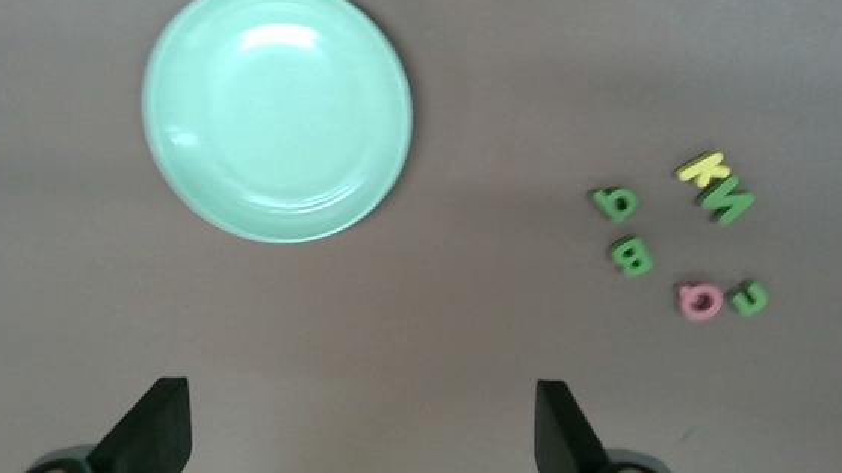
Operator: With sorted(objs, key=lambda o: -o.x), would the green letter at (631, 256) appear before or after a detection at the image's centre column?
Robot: before
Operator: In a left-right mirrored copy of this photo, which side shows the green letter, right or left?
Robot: left
